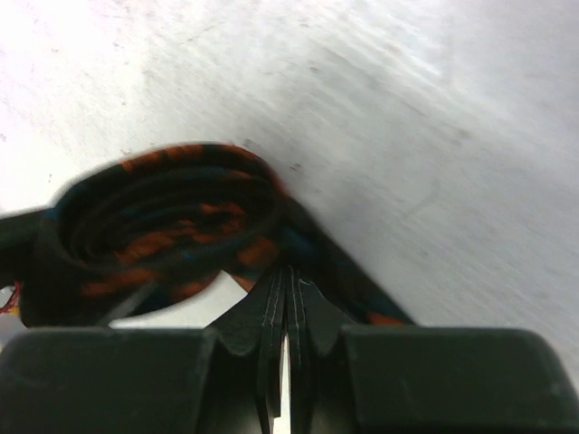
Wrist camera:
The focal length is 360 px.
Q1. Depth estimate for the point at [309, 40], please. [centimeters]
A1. approx. 11.0 centimeters

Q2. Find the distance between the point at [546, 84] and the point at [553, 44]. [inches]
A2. approx. 0.3 inches

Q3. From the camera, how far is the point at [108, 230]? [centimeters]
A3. approx. 10.1 centimeters

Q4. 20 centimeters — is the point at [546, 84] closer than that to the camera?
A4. yes

